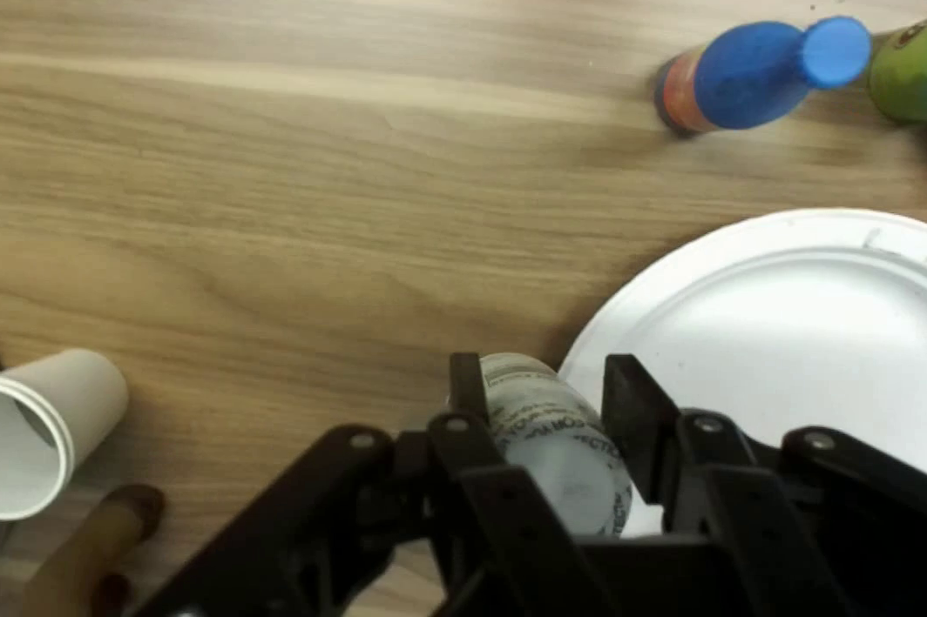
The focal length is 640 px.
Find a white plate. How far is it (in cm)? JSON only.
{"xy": [800, 322], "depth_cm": 28.2}
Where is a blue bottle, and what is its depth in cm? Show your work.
Position in the image: (738, 80)
Endpoints: (740, 26), (783, 114)
Apparent size = √((783 - 740)² + (114 - 26)²) = 98 px
True size ≈ 3.0 cm
Depth = focal length × true size / apparent size = 640 × 3.0 / 98 = 19.6 cm
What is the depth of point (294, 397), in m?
0.311
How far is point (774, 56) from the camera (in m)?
0.178
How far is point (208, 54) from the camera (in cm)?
27.6
